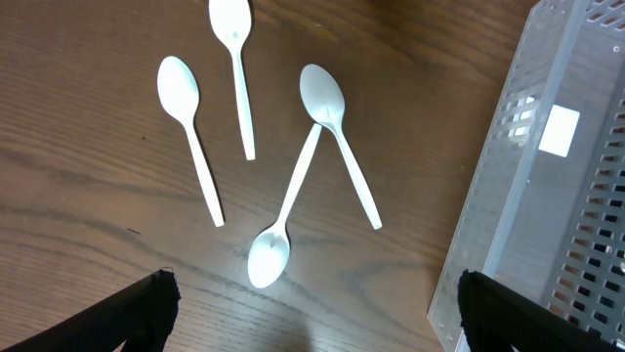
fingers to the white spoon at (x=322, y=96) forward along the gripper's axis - 230 millimeters.
